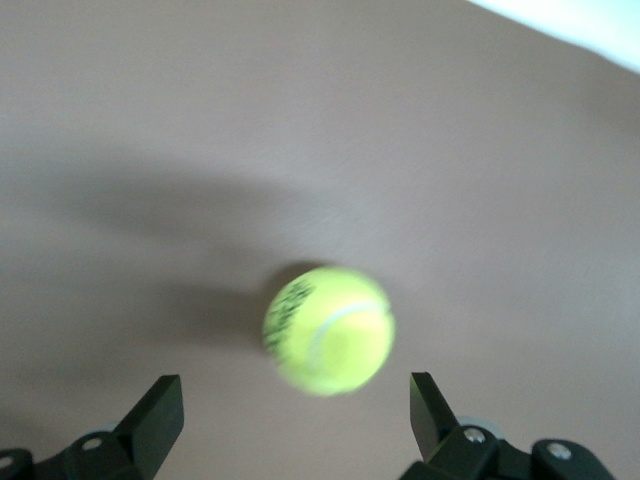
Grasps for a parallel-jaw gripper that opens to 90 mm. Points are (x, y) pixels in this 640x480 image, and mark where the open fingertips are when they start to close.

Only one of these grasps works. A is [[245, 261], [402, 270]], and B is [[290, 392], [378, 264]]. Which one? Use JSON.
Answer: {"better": "B", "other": "slips"}

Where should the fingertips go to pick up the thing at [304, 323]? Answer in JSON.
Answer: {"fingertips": [[260, 367], [388, 277]]}

